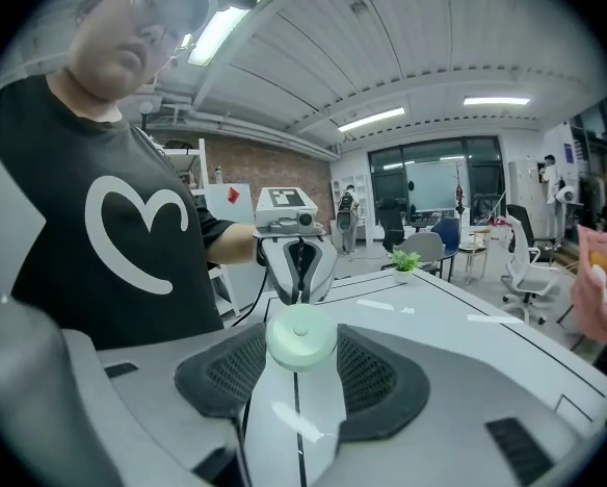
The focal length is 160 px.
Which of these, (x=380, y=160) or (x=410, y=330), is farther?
(x=380, y=160)

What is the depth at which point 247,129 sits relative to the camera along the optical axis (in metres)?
2.17

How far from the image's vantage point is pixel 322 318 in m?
0.10

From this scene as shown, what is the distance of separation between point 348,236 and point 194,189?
10.037ft

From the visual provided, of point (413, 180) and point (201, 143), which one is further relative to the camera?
point (413, 180)

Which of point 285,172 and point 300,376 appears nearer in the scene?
point 300,376

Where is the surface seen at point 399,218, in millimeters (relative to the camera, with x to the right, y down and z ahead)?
(1508, -408, 2243)

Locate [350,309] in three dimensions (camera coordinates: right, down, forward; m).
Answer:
(0.124, 0.172, 0.382)

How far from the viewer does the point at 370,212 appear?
4.17 metres

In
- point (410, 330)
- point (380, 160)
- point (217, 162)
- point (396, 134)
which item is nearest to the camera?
point (410, 330)

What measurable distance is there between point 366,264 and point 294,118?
321.4cm

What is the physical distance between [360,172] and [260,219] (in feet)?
15.30

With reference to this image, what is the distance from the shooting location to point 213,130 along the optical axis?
6.076 feet

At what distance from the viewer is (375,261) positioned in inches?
115.45

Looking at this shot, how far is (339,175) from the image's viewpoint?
4.49 m

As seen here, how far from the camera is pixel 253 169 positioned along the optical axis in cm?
266.8

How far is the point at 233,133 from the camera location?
210.8cm

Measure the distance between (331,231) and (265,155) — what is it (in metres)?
2.67

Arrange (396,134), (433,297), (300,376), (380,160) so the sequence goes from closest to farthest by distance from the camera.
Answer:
1. (300,376)
2. (433,297)
3. (396,134)
4. (380,160)

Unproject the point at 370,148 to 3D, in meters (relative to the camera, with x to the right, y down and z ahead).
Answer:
(1.846, -2.632, 3.801)

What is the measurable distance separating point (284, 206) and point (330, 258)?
10.4 centimetres

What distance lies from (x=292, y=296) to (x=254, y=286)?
2.03 metres

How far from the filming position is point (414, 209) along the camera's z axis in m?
3.72
